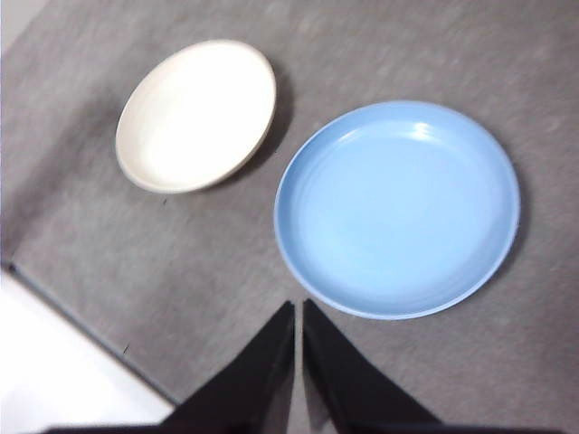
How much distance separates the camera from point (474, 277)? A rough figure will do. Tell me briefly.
Looking through the camera, point (474, 277) is about 31 centimeters away.
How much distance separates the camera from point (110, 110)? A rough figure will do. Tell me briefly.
Looking through the camera, point (110, 110) is about 54 centimeters away.
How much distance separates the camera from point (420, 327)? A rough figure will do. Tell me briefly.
Looking through the camera, point (420, 327) is about 32 centimeters away.
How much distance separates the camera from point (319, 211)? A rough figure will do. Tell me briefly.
Looking through the camera, point (319, 211) is about 38 centimeters away.
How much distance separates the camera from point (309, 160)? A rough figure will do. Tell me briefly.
Looking through the camera, point (309, 160) is about 39 centimeters away.
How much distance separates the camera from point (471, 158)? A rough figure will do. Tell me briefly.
Looking through the camera, point (471, 158) is about 35 centimeters away.
